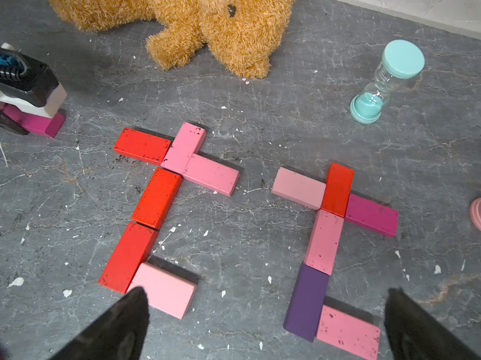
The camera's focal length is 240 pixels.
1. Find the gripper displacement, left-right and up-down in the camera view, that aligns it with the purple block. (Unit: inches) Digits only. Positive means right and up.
[+1.4, -5.4]
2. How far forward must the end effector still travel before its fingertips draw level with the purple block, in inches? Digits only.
3.8
